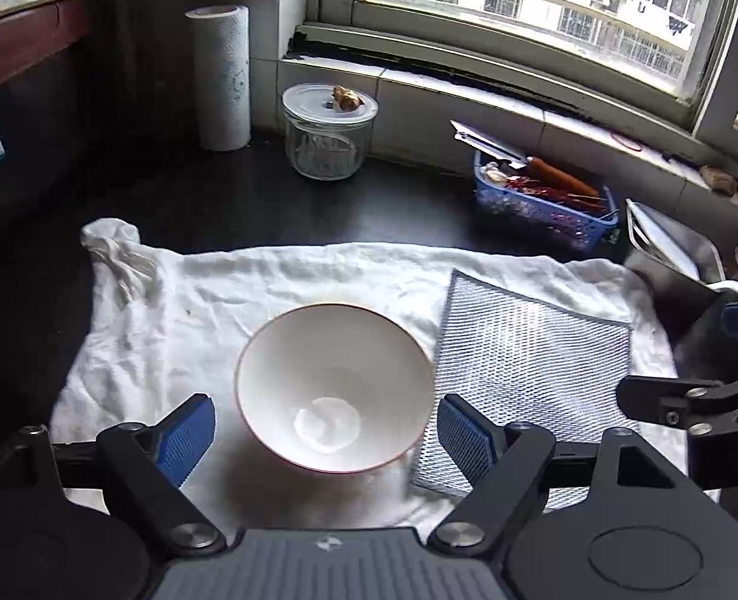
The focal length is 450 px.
- What's the z-distance of the point at (447, 193) from the camera in centimetres? Format: JSON
- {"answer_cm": 51.9}
- Which one is more in the foreground, the white bowl or the point at (493, 29)? Format: JSON
- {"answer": "white bowl"}
- Taking 80 centimetres as the threshold, is the point at (371, 8) beyond it from the camera? Format: JSON
- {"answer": false}
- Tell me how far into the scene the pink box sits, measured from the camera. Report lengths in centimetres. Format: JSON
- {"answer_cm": null}
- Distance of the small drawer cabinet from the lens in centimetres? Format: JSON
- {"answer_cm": null}
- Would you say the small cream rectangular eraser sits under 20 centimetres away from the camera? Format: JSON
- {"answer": null}
